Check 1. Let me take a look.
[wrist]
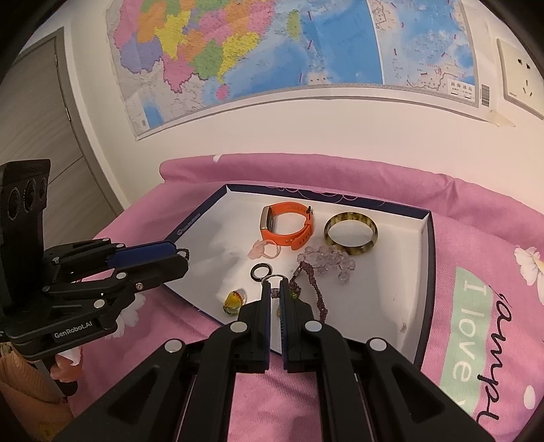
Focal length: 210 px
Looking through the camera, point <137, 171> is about 30 in away.
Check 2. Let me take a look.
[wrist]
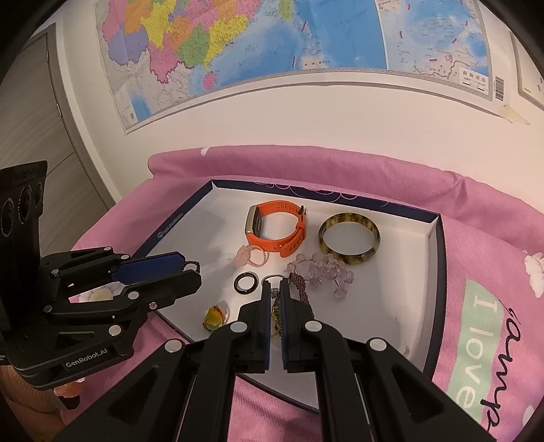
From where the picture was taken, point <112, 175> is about 38 in away.
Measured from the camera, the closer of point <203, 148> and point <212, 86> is point <212, 86>.
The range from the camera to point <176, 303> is 7 in.
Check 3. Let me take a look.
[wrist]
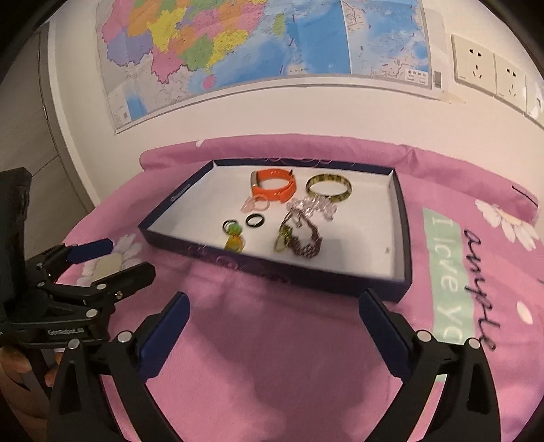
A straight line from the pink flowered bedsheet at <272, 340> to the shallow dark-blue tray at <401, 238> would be 6 in long.
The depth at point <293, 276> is 6 in.
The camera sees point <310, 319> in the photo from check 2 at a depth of 3 in.
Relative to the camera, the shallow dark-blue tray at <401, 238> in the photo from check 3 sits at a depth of 7 in.
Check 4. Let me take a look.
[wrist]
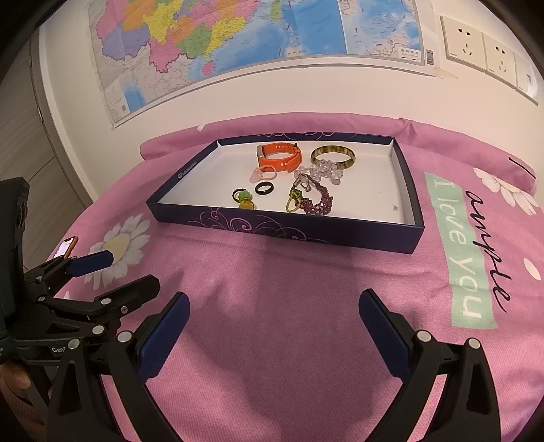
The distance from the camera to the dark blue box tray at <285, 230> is 7 in.
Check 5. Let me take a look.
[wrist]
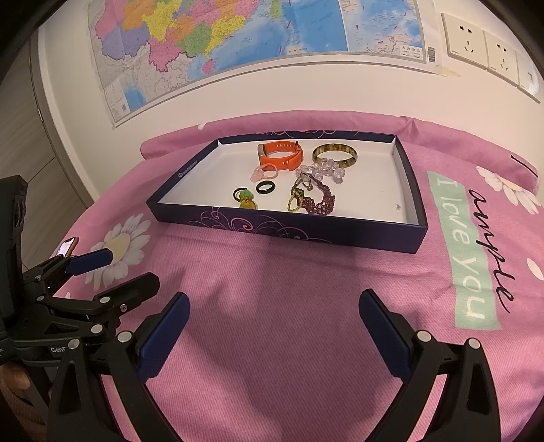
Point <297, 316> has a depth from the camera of 5 in.
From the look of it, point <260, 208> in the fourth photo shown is 9 in from the camera.
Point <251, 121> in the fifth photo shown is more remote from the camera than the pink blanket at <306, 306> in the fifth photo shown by 9 in.
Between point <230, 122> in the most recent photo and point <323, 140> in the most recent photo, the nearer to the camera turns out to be point <323, 140> in the most recent photo.
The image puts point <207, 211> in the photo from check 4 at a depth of 8 in.
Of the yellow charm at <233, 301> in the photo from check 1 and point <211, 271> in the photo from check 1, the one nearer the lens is the yellow charm at <233, 301> in the photo from check 1.
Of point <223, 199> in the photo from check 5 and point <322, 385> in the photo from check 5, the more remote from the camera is point <223, 199> in the photo from check 5.
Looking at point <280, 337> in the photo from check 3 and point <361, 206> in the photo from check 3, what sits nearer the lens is point <280, 337> in the photo from check 3.
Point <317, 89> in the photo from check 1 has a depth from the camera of 9 in.
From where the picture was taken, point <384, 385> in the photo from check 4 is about 3 in away.
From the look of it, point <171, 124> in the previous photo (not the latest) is 18 in from the camera.
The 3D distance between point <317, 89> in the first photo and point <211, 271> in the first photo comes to 11 in.
